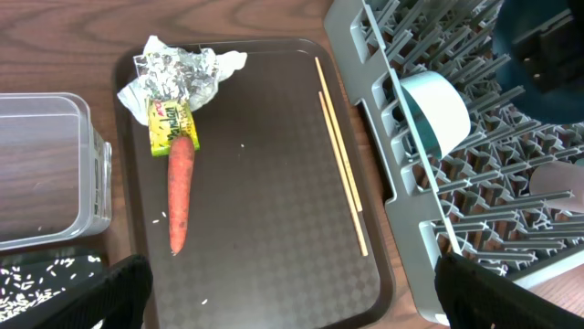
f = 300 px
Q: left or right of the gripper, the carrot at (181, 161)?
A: left
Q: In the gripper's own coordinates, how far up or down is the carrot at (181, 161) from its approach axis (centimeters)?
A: 7.5 cm down
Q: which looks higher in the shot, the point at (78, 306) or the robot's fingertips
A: the robot's fingertips
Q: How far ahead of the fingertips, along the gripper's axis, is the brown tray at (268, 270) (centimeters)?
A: approximately 19.6 cm
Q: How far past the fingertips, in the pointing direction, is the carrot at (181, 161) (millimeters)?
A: approximately 239 mm
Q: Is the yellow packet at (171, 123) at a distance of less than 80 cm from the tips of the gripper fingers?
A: yes
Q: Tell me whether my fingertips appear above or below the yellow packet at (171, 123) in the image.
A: below
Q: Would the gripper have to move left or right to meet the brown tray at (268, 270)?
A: left
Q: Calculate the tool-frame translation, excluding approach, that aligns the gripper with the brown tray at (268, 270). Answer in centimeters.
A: 3.1 cm left / 20.1 cm down
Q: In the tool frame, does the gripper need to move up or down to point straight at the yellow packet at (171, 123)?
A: down
